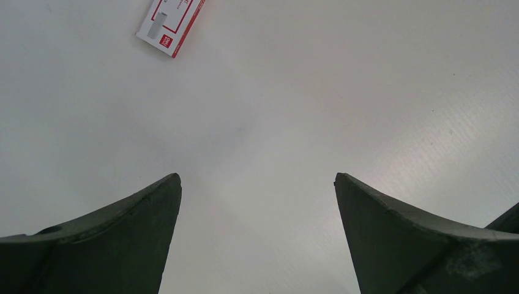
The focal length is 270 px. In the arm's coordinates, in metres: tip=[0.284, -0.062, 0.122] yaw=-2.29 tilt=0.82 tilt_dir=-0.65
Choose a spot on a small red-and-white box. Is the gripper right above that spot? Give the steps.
Small red-and-white box: pixel (168, 24)
Going straight down, the gripper lands at: (268, 159)
Offset right in the picture ≈ -0.092 m
Offset up in the picture ≈ 0.128 m
Picture right, in the arm's axes = (cos(yaw), sin(yaw)) = (cos(-2.29), sin(-2.29)) = (-0.659, -0.752)
Picture up, in the arm's axes = (-sin(yaw), cos(yaw)) = (0.752, -0.659)
Move = offset right × picture right + offset up × picture up = -0.092 × (-0.659, -0.752) + 0.128 × (0.752, -0.659) = (0.157, -0.015) m
New position = tip + move = (0.284, -0.062) + (0.157, -0.015) = (0.441, -0.077) m
Distance to move = √(0.157² + (-0.015)²) = 0.158 m
Lined up (within 0.02 m)? 0.158 ≥ 0.02, so no
